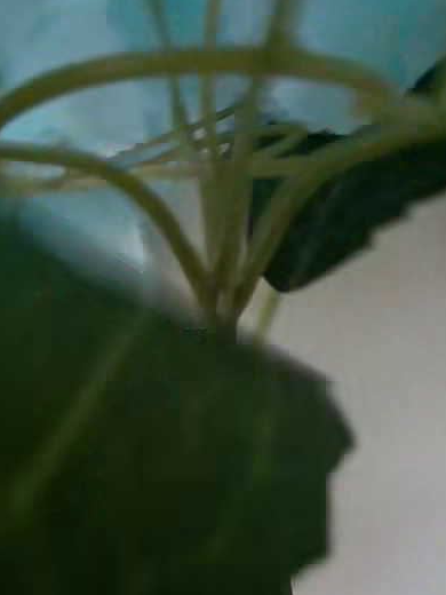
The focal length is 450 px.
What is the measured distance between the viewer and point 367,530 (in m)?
0.120

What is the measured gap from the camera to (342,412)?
0.117 m

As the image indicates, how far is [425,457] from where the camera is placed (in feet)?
0.392

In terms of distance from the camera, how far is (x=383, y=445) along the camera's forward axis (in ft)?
0.389

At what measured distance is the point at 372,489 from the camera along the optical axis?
0.119 metres

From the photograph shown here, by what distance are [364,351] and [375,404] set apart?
0.048 feet

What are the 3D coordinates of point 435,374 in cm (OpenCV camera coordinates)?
(5.7, 2.1, 11.8)

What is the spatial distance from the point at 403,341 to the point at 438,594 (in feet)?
0.239

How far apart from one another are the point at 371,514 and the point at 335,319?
2.15 inches

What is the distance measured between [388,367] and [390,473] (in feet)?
0.095

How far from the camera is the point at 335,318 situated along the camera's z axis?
11.6cm

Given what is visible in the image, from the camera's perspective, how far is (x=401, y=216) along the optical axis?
0.371ft

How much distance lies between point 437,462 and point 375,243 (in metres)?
0.062

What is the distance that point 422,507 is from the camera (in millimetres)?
120

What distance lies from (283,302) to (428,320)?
4.1cm

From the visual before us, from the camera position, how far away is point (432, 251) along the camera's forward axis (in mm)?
117

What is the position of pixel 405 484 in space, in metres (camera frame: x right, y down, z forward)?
(0.050, 0.051, 0.119)

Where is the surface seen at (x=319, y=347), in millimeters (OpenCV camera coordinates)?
(25, 13, 116)
